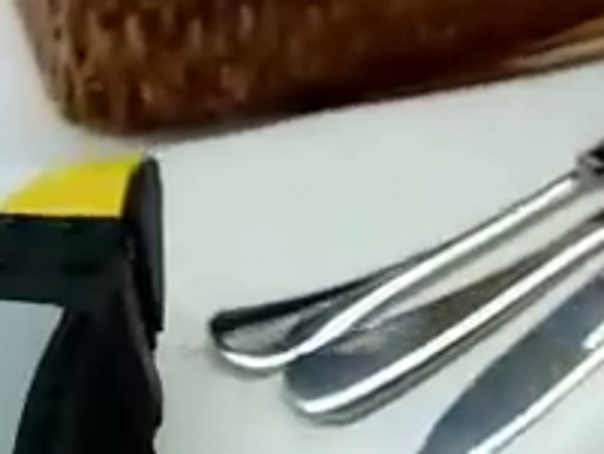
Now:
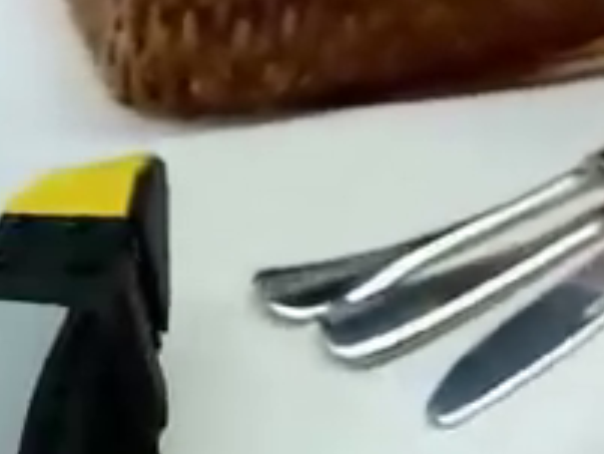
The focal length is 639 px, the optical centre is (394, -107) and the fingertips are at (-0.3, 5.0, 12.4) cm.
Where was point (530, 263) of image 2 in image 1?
[524, 281]
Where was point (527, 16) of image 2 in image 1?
[504, 1]
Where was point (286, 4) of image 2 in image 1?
[240, 2]
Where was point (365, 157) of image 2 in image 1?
[336, 167]
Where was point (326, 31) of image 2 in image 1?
[289, 27]
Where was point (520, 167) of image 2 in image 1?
[508, 170]
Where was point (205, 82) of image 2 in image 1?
[157, 90]
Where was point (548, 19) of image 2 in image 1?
[527, 4]
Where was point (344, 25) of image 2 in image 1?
[308, 19]
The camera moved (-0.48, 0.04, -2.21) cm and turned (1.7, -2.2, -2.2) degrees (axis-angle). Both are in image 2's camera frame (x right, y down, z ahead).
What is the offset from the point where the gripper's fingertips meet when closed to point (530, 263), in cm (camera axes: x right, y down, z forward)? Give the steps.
In image 1: (524, 281)
Lens distortion: too large to triangulate
Depth by eye ≈ 16.1 cm
Right of the camera ≈ 4.0 cm
Down from the camera ≈ 10.8 cm
From the fingertips = (right, down, depth) - fingertips = (4.0, 10.8, 16.1) - (-0.3, 5.0, 12.4) = (4.3, 5.8, 3.7) cm
If I closed now, would that point be between the fingertips? no
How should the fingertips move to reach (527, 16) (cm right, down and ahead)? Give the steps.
In image 1: (504, 1)
Lens distortion: small
Without the rotation = (504, 1) rotated by (-1.7, 2.2, 2.2) degrees = (525, 26)
Parallax in y = 26 - 16 = 10 px
Pixels from centre = 26 - (-107) = 133 px
Depth = (focal length × move down - pixels from centre × move ahead) / parallax = (639 × 0.04 - 133 × (-2.21)) / 10 = (25.56 - (-293.93)) / 10 = 319.49 / 10 = 31.9 cm
Right of the camera ≈ 6.8 cm
Down from the camera ≈ 6.3 cm
From the fingertips = (right, down, depth) - fingertips = (6.8, 6.3, 31.9) - (-0.3, 5.0, 12.4) = (7.1, 1.3, 19.5) cm
If I closed now, would that point be between the fingertips? no
